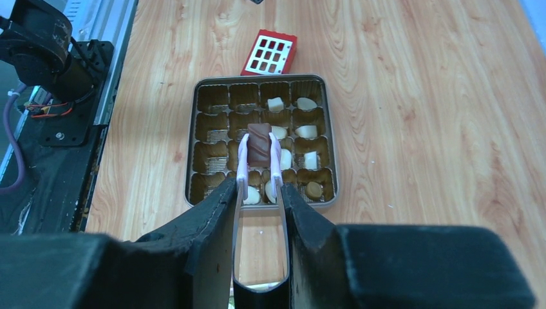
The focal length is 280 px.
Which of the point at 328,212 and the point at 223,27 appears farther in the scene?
the point at 223,27

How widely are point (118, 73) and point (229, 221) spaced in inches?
18.37

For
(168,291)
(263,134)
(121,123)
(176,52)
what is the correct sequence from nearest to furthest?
1. (168,291)
2. (263,134)
3. (121,123)
4. (176,52)

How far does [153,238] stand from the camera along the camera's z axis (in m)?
0.074

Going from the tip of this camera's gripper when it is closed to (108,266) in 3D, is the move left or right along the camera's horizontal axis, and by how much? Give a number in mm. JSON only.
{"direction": "left", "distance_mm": 16}

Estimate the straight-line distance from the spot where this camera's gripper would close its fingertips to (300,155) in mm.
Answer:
229

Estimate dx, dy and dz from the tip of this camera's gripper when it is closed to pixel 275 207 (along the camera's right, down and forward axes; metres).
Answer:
(0.012, 0.044, 0.165)

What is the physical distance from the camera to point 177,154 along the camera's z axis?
15.94 inches

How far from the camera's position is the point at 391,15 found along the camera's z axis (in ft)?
1.623

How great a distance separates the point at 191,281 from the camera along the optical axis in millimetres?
62

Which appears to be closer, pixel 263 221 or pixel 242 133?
pixel 263 221

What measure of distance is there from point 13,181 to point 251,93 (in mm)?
364

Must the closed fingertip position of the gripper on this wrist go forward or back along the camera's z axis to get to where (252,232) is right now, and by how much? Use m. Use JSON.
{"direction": "forward", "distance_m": 0.210}

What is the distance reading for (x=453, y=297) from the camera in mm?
29

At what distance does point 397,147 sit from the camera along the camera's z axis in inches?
15.66

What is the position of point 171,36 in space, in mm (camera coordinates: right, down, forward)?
(-177, -209, 493)

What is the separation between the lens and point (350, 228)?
0.114 ft

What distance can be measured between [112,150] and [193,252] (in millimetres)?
410

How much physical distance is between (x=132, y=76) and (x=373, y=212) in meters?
0.433

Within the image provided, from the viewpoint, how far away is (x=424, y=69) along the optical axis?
0.448 meters

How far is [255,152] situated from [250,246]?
21.3 centimetres

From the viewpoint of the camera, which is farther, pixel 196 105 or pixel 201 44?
pixel 201 44

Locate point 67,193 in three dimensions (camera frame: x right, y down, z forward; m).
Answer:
(-0.286, 0.057, 0.386)

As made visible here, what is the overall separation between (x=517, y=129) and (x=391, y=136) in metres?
0.186

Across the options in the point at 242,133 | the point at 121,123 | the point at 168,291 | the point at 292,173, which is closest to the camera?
the point at 168,291

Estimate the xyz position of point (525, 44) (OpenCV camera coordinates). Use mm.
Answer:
(428, -182, 460)

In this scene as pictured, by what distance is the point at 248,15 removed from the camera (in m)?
0.506
